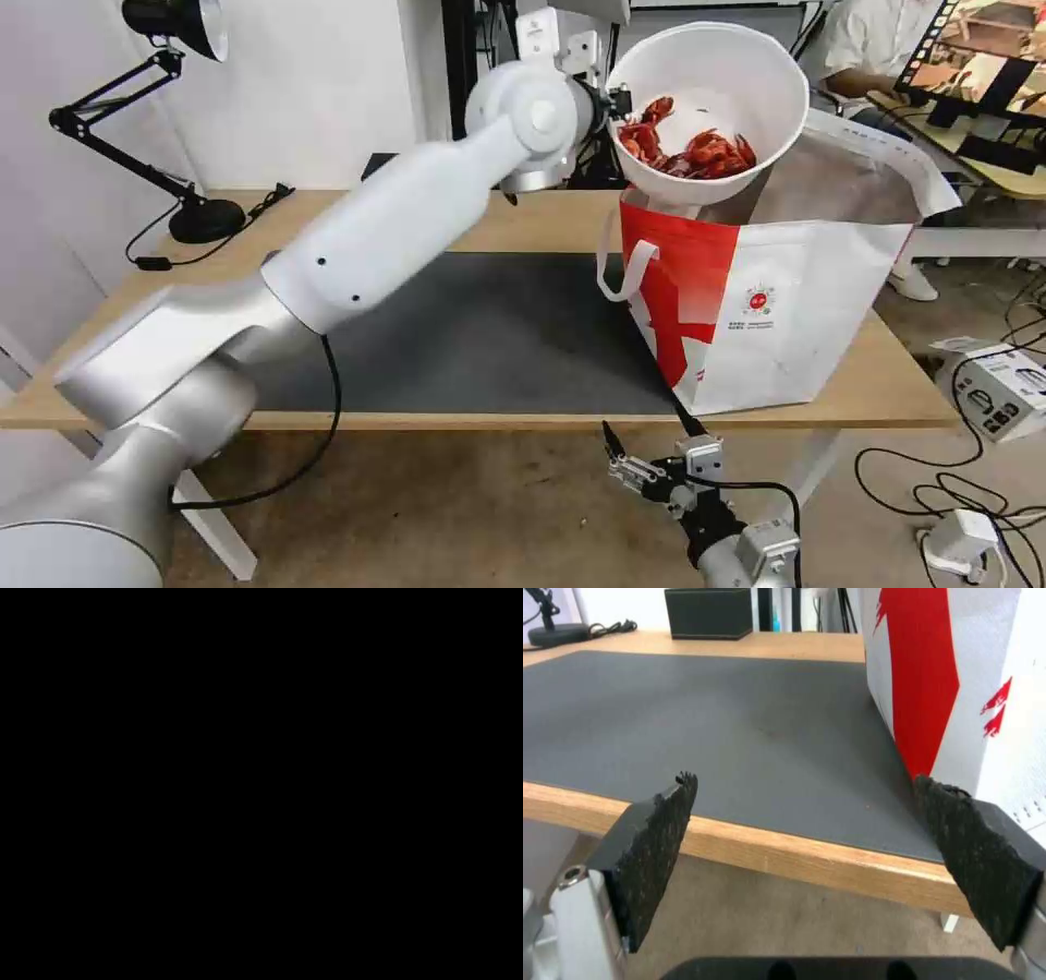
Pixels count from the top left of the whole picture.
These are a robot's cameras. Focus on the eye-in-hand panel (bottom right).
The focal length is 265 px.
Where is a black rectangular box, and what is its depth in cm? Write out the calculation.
Location: (708, 612)
Opposite edges: (668, 614), (751, 614)
Size in the image = 751 - 668 = 83 px
Actual size: about 22.7 cm
Depth = focal length * actual size / size in the image = 265 * 22.7 / 83 = 72.5 cm
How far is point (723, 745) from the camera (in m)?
0.303
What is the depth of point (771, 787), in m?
0.245
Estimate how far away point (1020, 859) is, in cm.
7.4
